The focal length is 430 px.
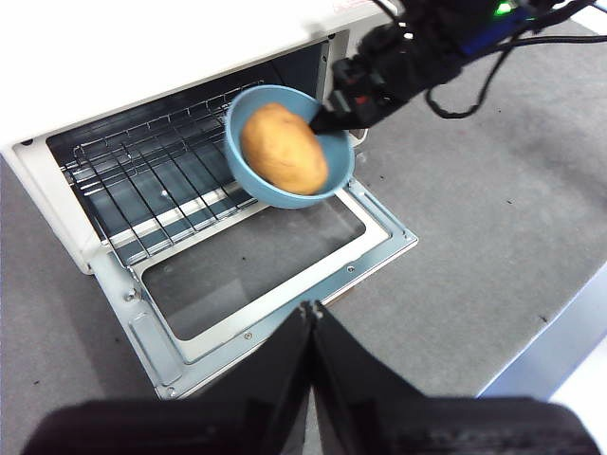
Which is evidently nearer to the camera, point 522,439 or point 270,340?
point 522,439

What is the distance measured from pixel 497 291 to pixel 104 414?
1.594 ft

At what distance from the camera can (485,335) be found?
1.467 ft

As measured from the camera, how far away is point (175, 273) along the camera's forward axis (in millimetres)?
459

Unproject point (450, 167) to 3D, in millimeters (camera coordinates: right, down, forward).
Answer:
(190, -82, 584)

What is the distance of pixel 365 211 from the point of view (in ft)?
1.57

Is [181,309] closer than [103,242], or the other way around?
[103,242]

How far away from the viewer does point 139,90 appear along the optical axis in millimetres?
314

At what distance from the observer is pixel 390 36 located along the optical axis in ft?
1.11

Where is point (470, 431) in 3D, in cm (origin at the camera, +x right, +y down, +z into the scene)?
(1.9, 2.4, 5.1)

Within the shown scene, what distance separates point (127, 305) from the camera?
15.50 inches

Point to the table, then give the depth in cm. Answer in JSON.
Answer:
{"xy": [474, 257], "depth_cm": 50.3}

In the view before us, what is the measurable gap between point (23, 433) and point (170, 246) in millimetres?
200

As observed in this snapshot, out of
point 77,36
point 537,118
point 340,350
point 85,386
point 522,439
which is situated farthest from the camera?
point 537,118

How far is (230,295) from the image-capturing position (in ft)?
1.48

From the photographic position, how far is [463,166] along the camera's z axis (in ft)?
1.93

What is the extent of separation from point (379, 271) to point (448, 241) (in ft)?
0.32

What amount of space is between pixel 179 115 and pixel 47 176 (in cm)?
24.1
